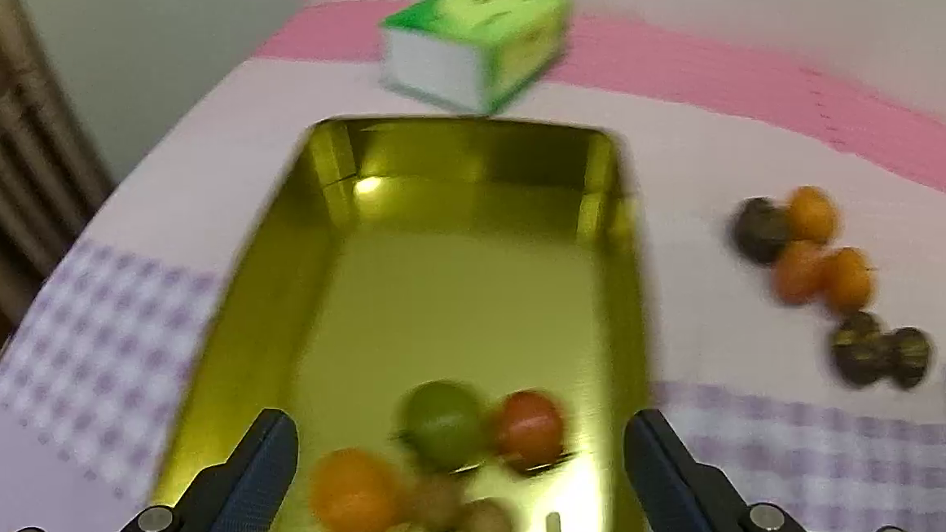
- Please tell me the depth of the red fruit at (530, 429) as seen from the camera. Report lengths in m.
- approximately 0.180 m
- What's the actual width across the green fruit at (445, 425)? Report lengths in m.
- approximately 0.034 m
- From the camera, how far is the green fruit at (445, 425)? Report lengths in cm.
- approximately 17.9 cm
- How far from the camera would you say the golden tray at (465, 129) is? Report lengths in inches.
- approximately 10.5 in
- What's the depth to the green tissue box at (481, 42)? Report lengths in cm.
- approximately 30.1 cm
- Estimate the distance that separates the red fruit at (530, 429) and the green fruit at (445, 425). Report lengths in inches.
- approximately 1.3 in
